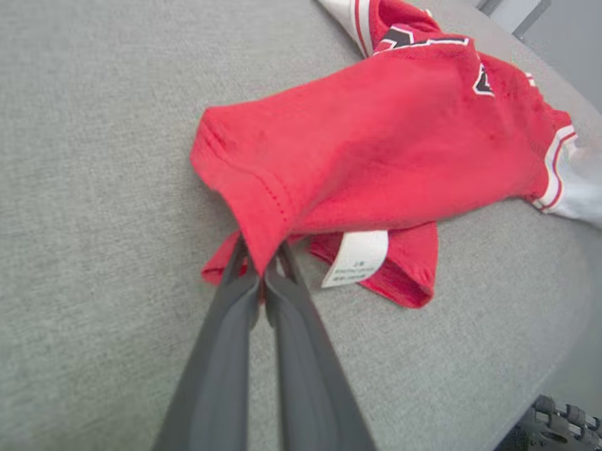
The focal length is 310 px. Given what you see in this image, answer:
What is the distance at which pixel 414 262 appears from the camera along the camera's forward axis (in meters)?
0.174

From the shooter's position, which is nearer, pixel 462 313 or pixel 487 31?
pixel 462 313

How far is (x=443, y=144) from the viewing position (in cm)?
22.2

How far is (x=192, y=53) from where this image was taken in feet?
0.681

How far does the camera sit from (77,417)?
10.8 centimetres

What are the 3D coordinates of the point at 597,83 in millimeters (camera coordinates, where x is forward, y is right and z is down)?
(884, 820, -393)

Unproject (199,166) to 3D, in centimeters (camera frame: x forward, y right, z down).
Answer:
(15.3, -5.2, -3.0)

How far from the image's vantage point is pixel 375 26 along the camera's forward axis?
0.258 m

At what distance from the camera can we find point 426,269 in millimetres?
175

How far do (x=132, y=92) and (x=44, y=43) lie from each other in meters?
0.068

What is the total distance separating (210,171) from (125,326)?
80mm

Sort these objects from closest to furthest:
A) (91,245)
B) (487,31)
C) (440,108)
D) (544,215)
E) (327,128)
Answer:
(91,245) → (327,128) → (440,108) → (544,215) → (487,31)

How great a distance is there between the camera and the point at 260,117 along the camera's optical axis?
0.181m

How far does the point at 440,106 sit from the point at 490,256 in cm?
10.9

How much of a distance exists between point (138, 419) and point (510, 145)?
0.316 m

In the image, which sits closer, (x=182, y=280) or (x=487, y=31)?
(x=182, y=280)

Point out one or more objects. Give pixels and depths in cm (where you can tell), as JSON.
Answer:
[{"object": "white label", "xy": [357, 259], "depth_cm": 14.8}, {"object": "red hem", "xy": [263, 257]}]

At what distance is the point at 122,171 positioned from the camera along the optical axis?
0.149 m
